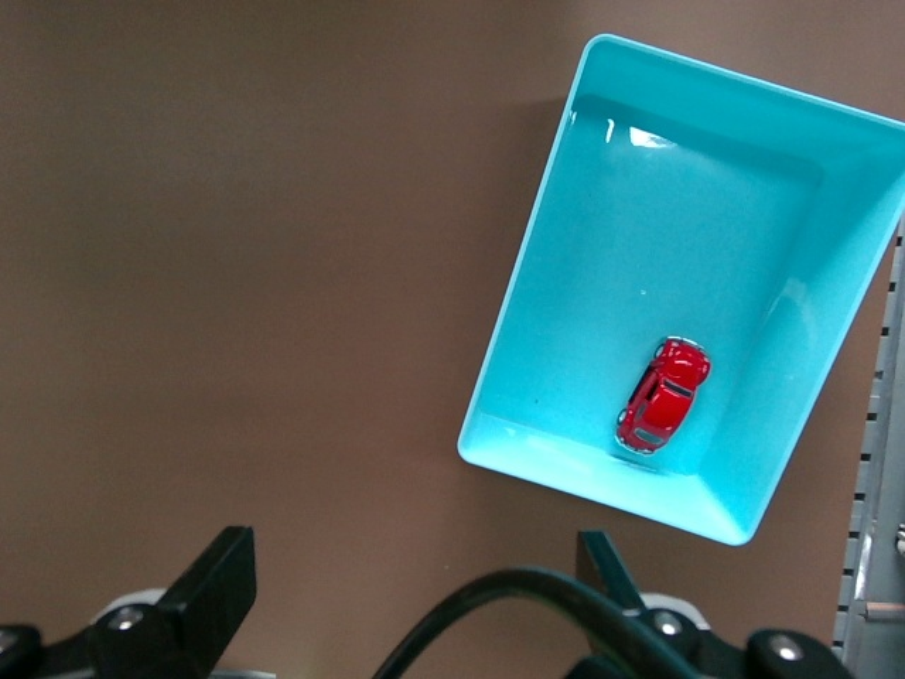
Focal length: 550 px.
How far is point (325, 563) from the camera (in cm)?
55.2
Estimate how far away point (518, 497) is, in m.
0.525
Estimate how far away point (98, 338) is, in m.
0.522
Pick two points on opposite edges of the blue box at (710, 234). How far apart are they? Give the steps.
Actual span ≈ 32.4 cm
Endpoints: (622, 510), (759, 81)
Span in the image = √((759 − 622)² + (510 − 81)²) = 450 px
